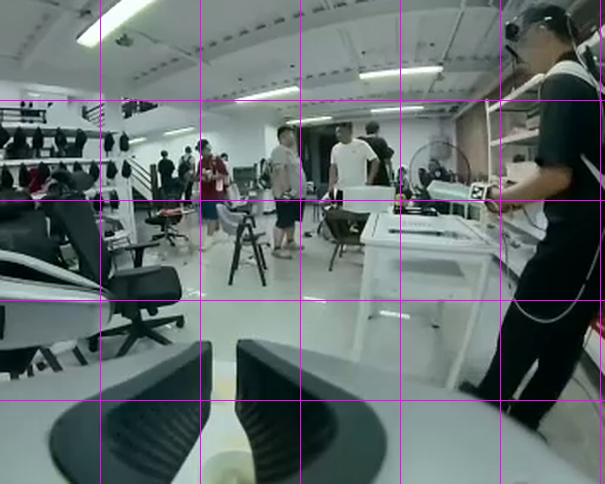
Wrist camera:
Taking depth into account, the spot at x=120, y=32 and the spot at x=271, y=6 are 1.8 metres apart.
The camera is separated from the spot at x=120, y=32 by 1.9 metres.
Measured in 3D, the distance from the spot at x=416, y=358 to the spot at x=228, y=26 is 3.7 metres.
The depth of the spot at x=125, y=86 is 3.1 metres.
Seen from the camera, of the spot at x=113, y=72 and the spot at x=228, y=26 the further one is the spot at x=113, y=72.
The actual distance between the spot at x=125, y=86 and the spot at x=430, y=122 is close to 5.7 metres.
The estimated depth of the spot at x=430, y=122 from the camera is 4.8 metres.
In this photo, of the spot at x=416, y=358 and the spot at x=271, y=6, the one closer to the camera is the spot at x=416, y=358.
